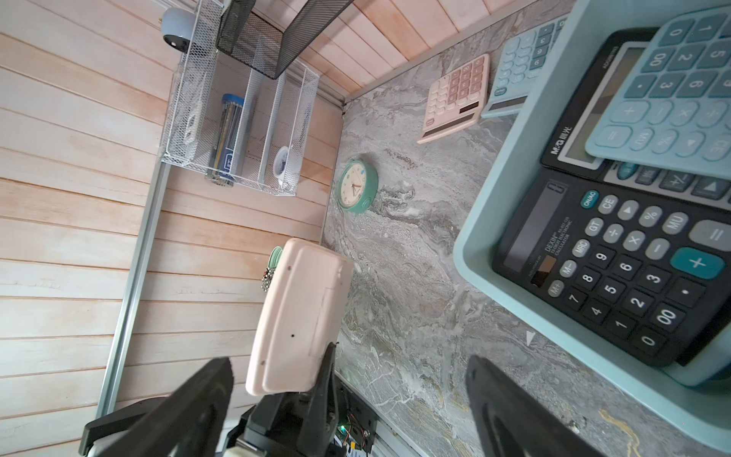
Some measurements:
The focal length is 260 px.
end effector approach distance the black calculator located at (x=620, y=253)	13.0 cm
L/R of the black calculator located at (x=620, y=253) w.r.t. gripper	right
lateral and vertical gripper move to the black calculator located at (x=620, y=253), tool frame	right 23.7 cm, down 3.3 cm
